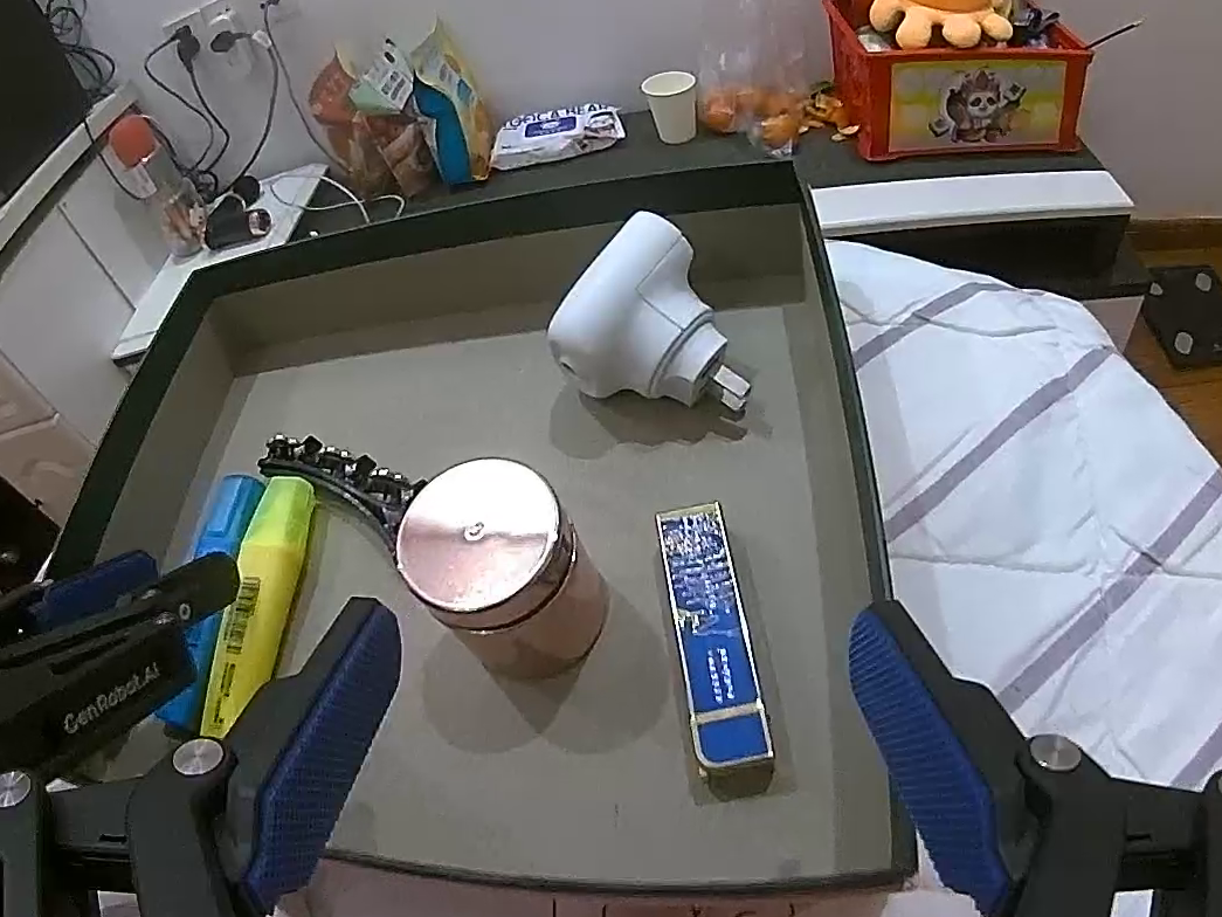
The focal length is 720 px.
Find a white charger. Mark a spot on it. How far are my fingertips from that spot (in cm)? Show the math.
Where the fingertips would meet: pixel (626, 623), depth ≈ 12.9 cm
White charger: pixel (630, 323), depth ≈ 23.5 cm
Ahead = object depth − fingertip depth = 23.5 − 12.9 = 10.6 cm
Right of the fingertips ≈ 0.2 cm
Down from the fingertips ≈ -6.9 cm
Total distance = √(ahead² + right² + down²) = √(10.6² + 0.2² + (-6.9)²) = 12.6 cm
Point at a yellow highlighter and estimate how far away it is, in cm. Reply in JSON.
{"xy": [273, 554], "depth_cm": 23.5}
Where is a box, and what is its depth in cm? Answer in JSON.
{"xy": [936, 101], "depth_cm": 78.3}
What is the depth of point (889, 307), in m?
0.27
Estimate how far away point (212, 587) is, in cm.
20.3
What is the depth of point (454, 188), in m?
1.00
